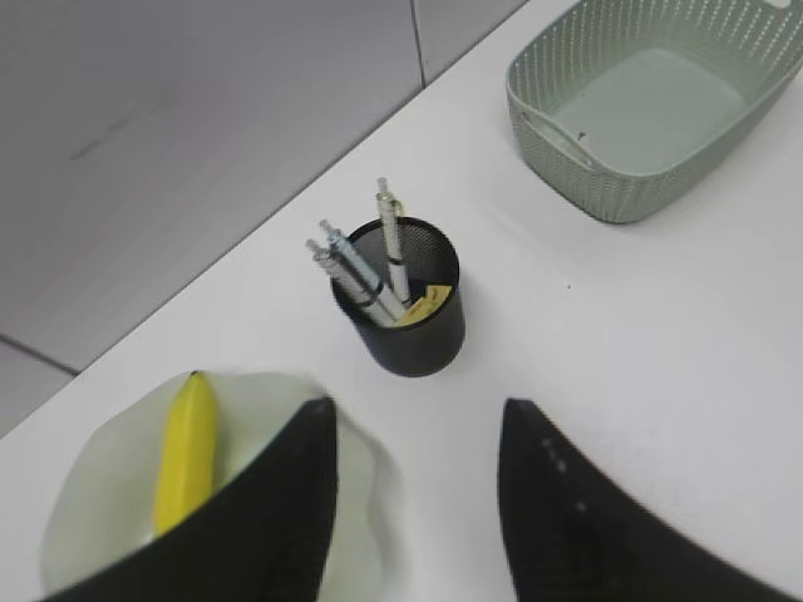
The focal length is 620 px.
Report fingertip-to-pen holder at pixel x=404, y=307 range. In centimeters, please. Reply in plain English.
The pen holder at pixel x=404, y=307 sits 29.4 cm from the gripper's fingertips.

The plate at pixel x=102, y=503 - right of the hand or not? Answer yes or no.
No

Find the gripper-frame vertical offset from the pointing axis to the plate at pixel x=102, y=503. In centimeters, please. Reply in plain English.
The up/down move of the end effector in its own frame that lines it up with the plate at pixel x=102, y=503 is 21.9 cm down.

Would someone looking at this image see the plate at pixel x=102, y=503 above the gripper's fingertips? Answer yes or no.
No.

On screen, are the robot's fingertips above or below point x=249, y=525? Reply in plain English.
In the frame, the robot's fingertips are above point x=249, y=525.

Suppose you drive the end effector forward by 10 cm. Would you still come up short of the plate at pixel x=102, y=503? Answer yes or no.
Yes

